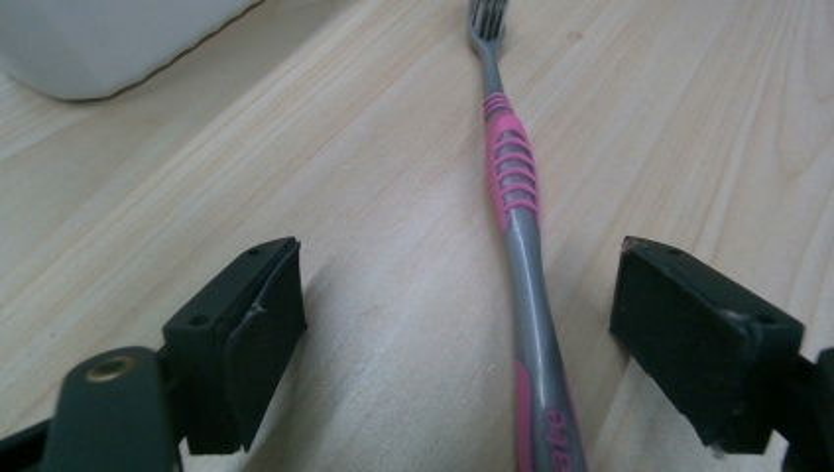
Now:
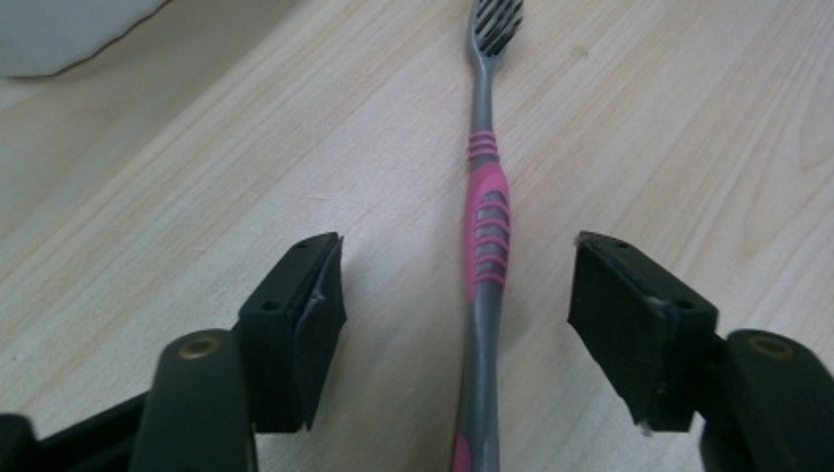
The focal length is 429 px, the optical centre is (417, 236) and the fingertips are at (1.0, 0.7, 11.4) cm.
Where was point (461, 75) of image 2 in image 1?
[469, 62]
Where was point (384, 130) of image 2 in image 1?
[402, 112]
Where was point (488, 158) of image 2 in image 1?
[501, 109]
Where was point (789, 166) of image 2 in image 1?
[805, 99]
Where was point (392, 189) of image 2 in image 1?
[409, 164]
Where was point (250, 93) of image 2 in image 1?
[280, 95]
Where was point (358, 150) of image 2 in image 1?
[380, 131]
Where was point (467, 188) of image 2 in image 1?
[485, 142]
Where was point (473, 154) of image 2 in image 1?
[487, 113]
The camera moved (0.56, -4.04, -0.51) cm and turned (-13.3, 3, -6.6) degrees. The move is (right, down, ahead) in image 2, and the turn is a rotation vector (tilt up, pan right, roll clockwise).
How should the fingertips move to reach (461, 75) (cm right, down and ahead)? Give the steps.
Same point in image 1: (469, 62)
Lens distortion: small
Corrected for the turn = (469, 62) rotated by (13.3, -3, 6.6) degrees = (480, -59)
Shift in y = -59 - 75 = -134 px
Pixels from centre = -59 - 236 = -295 px
Depth = (focal length · move down - pixels from centre · move ahead) / shift = (429 · (-4.04) - (-295) · (-0.51)) / (-134) = (-1733.16 - 150.45) / (-134) = -1883.61 / (-134) = 14.1 cm
Right of the camera = (x - centre x) · depth / focal length = (461 - 417) · 14.1 / 429 = 1.4 cm
Down from the camera = (y - centre y) · depth / focal length = (75 - 236) · 14.1 / 429 = -5.3 cm
From the fingertips = (right, down, depth) - fingertips = (1.4, -5.3, 14.1) - (1.0, 0.7, 11.4) = (0.4, -6.0, 2.7) cm
Would the fingertips close on that exact spot? no
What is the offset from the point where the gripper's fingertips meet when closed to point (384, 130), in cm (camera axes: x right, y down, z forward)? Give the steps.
Same point in image 1: (402, 112)
Lens distortion: small
Corrected for the turn = (402, 112) rotated by (13.3, -3, 6.6) degrees = (399, -9)
Shift in y = -9 - 130 = -139 px
Pixels from centre = -9 - 236 = -245 px
Depth = (focal length · move down - pixels from centre · move ahead) / shift = (429 · (-4.04) - (-245) · (-0.51)) / (-139) = (-1733.16 - 124.95) / (-139) = -1858.11 / (-139) = 13.4 cm
Right of the camera = (x - centre x) · depth / focal length = (384 - 417) · 13.4 / 429 = -1.0 cm
Down from the camera = (y - centre y) · depth / focal length = (130 - 236) · 13.4 / 429 = -3.3 cm
From the fingertips = (right, down, depth) - fingertips = (-1.0, -3.3, 13.4) - (1.0, 0.7, 11.4) = (-2.0, -4.0, 2.0) cm
Would the fingertips close on that exact spot? no
